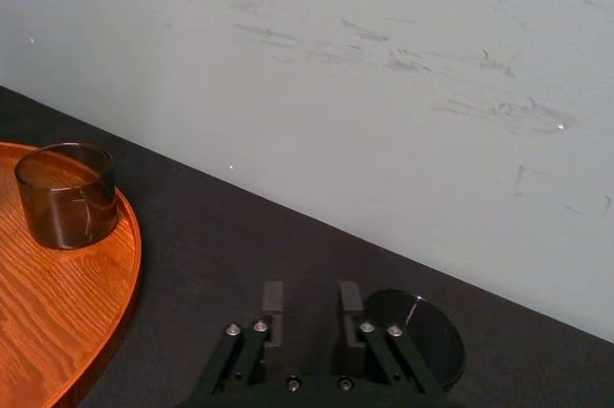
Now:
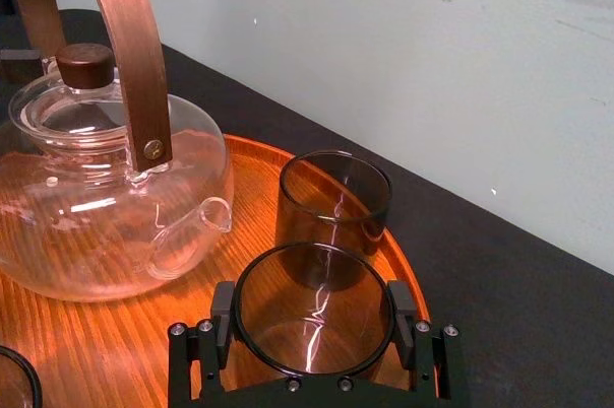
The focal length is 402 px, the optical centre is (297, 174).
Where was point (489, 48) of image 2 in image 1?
[201, 60]
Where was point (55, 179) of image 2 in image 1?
out of view
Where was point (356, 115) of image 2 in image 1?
[128, 117]
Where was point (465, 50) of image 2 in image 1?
[187, 62]
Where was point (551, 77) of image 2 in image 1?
[241, 79]
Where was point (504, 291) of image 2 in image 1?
[219, 233]
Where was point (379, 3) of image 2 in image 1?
[124, 26]
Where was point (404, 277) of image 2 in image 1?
[131, 230]
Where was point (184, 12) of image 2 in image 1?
out of view
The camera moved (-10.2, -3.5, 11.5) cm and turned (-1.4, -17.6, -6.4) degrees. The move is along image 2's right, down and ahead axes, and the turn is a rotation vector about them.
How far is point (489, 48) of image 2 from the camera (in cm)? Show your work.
Match in image 1: (201, 60)
Lens distortion: small
Without the rotation = (201, 60) rotated by (1.4, 17.6, 6.4) degrees = (339, 49)
Parallax in x = 339 - 489 = -150 px
Pixels from centre = 339 - 297 = 42 px
Depth = (focal length * move right - pixels from centre * move ahead) / parallax = (402 * (-10.2) - 42 * 11.5) / (-150) = (-4100.4 - 483) / (-150) = -4583.4 / (-150) = 30.6 cm
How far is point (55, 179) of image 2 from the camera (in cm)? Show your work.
Match in image 1: out of view, so can't triangulate
Depth ~ 19.3 cm
